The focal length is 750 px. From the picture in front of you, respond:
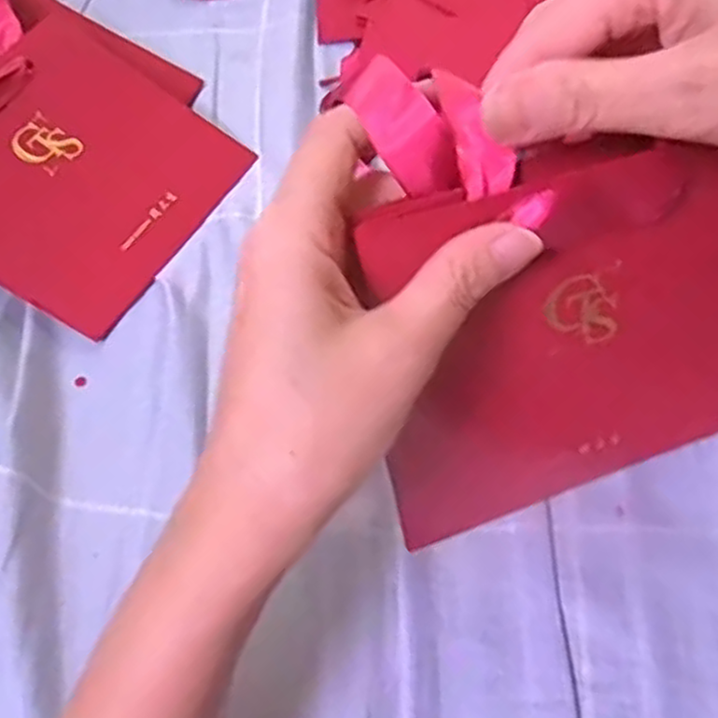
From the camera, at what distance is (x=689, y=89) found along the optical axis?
0.587 ft

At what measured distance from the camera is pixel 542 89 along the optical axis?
0.195m

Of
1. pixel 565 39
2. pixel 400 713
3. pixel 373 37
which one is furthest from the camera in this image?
pixel 373 37

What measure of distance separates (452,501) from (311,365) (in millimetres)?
115

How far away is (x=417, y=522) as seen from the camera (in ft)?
0.928

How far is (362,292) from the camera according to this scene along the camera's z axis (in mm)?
214

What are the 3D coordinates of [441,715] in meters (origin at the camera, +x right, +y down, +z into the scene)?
(0.028, 0.123, 0.270)

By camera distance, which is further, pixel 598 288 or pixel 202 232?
pixel 202 232

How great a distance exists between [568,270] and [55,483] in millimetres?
229

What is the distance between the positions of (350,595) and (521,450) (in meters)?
0.085

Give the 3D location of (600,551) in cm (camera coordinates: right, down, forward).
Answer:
(9.3, 7.3, 29.4)

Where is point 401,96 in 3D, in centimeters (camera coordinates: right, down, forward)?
(1.2, -7.7, 21.2)

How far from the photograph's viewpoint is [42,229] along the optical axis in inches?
14.52

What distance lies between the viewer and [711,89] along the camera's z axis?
0.580 feet

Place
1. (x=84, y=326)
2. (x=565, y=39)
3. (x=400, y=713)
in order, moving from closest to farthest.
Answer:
(x=565, y=39), (x=400, y=713), (x=84, y=326)

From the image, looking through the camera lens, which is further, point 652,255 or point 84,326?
point 84,326

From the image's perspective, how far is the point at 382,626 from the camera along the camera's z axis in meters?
0.285

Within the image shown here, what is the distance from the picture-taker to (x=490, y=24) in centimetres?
39.6

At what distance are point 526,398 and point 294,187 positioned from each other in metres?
0.117

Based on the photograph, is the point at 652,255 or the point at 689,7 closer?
the point at 689,7

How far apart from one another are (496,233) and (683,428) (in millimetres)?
143

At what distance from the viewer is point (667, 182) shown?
222 millimetres

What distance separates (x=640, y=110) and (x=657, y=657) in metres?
0.193
